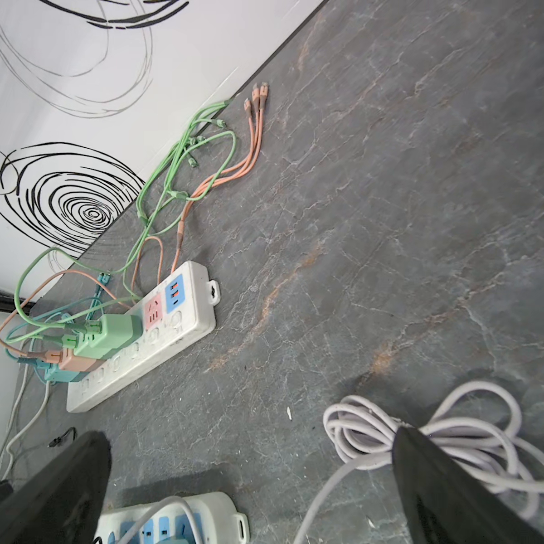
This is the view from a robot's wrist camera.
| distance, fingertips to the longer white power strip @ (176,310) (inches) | 10.1 |
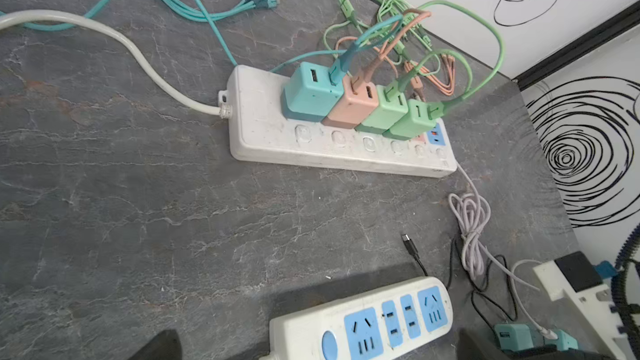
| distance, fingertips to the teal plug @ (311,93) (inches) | 7.3 |
